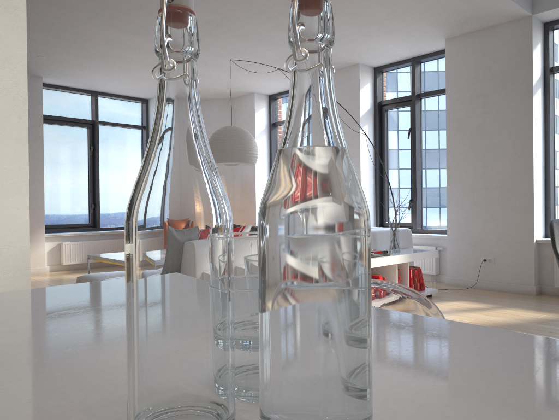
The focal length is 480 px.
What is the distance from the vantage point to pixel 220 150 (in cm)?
517

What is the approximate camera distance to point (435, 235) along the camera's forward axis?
20.0 feet

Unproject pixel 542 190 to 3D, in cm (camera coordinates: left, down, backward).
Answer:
(-292, -21, -537)

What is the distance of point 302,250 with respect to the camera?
25 centimetres

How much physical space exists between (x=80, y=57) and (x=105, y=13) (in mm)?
1674

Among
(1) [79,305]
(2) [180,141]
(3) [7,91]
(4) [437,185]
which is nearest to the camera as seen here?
(2) [180,141]

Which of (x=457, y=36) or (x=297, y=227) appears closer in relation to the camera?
(x=297, y=227)

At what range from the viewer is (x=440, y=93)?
6.39 metres

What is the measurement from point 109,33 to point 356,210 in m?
6.04

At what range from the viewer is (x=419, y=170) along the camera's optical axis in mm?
6663

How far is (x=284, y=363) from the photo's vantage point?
254 mm

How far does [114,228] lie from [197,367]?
875cm

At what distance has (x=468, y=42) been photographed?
5697mm

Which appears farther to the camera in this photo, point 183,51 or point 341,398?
point 183,51

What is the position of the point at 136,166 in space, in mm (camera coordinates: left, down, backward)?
(2642, -803, -8959)

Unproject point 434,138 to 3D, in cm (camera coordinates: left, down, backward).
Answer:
(-210, -96, -653)

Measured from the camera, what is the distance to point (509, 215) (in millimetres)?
5386

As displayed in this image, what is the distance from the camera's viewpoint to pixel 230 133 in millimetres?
5217

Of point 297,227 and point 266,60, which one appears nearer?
point 297,227

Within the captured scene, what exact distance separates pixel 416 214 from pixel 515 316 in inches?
100

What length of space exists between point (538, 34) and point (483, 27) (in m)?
0.58

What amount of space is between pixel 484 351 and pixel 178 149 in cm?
35

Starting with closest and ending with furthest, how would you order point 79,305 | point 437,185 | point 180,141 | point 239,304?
1. point 180,141
2. point 239,304
3. point 79,305
4. point 437,185
